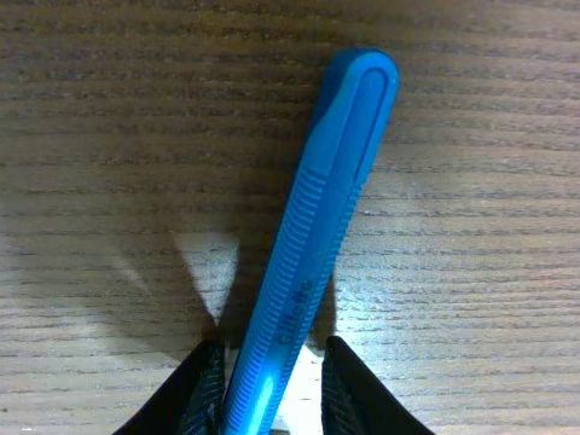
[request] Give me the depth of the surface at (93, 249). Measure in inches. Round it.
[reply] about 3 in
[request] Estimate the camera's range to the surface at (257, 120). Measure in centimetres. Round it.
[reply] about 7 cm
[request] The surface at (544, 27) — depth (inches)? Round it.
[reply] about 3 in
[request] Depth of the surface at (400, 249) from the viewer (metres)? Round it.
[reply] about 0.09 m
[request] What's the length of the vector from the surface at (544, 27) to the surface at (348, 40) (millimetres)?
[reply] about 34 mm
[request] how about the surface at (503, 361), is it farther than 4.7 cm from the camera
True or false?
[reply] true
